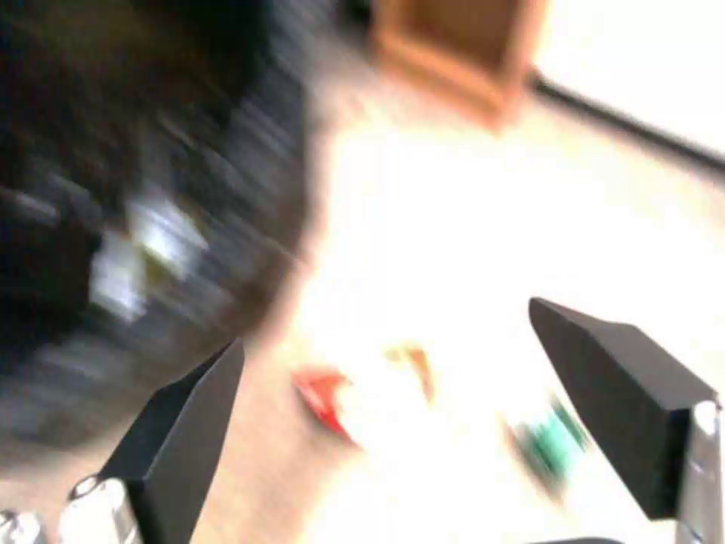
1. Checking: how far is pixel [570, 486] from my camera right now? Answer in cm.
38.8 centimeters
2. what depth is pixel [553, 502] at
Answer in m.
0.381 meters
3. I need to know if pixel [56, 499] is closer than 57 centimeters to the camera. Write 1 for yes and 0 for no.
1
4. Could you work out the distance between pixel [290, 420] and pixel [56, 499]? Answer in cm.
21.2 centimeters
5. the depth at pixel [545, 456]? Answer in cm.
39.3 centimeters
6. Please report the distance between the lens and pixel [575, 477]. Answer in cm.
38.6 centimeters
